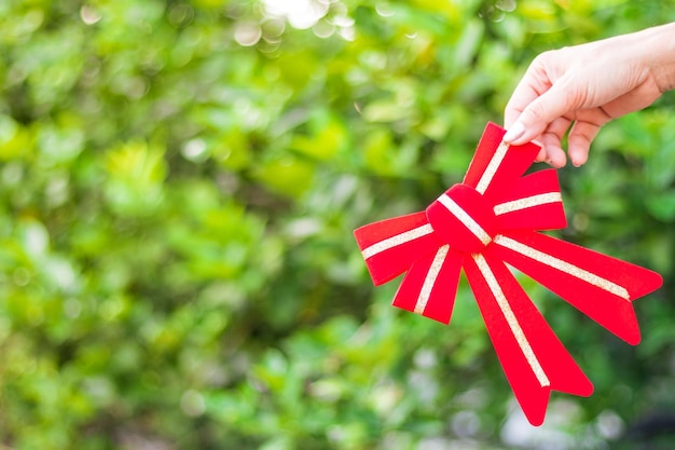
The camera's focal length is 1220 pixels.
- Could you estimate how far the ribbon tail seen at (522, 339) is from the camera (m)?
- 0.934 meters
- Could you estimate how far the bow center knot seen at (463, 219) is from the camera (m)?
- 0.925 meters
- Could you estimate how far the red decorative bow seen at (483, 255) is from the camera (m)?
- 0.942 meters
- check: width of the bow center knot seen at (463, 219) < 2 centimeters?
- no
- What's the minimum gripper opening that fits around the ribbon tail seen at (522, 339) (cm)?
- 4.4 centimeters
